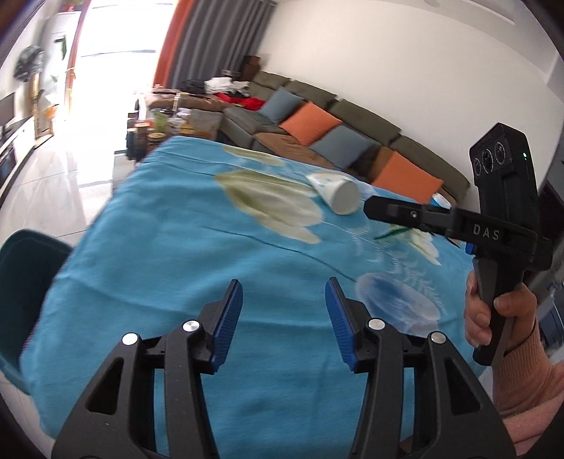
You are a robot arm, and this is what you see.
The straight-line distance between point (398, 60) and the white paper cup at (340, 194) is 2.09 meters.
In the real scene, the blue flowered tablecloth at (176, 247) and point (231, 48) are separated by 3.78 meters, point to point.
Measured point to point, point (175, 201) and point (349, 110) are 1.95 meters apart.
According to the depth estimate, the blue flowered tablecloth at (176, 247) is 0.17 meters from the camera.
